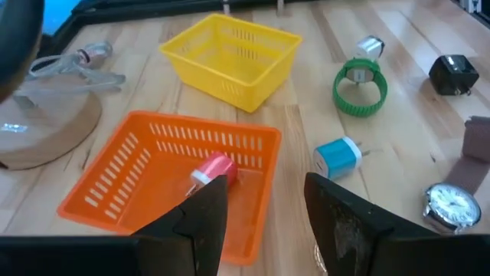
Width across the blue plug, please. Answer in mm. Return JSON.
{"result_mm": 43}

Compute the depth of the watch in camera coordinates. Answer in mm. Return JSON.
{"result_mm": 203}

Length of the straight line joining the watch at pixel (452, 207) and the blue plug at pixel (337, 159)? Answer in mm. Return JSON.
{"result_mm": 98}

